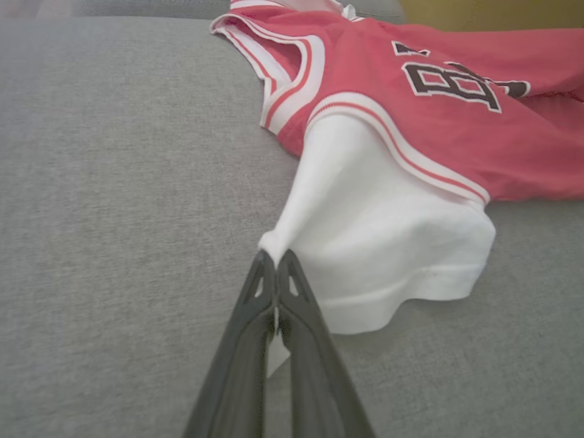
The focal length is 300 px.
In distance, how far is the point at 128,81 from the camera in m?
0.191

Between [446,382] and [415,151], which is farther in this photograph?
[415,151]

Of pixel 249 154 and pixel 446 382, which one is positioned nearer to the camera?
pixel 446 382

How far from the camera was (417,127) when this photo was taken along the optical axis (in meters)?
0.181

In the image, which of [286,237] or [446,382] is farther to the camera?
[446,382]

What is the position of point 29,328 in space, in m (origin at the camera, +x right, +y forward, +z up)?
(-0.098, 0.101, -0.041)

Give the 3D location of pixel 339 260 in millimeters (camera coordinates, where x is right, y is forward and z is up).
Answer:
(18, 115, -16)

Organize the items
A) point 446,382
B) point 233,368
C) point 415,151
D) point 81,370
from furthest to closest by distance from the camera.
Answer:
point 415,151 → point 446,382 → point 81,370 → point 233,368

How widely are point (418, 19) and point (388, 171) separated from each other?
1.980ft

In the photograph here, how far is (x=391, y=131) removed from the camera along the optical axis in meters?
0.139

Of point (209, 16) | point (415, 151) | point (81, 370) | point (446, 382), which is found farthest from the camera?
point (209, 16)

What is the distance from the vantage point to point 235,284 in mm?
127

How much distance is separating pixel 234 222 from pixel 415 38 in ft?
0.950

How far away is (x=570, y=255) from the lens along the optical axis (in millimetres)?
182

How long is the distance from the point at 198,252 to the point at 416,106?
15.9 cm

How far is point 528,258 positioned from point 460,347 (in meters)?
0.077

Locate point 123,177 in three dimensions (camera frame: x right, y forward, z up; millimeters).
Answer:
(-85, 145, 21)

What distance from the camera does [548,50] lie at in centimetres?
25.3

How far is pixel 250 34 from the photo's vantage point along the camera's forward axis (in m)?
0.261

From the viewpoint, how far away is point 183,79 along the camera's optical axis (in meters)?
0.202

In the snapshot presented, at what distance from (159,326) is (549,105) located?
328 millimetres

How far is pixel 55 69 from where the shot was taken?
187 millimetres

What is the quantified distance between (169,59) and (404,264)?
21.3 centimetres
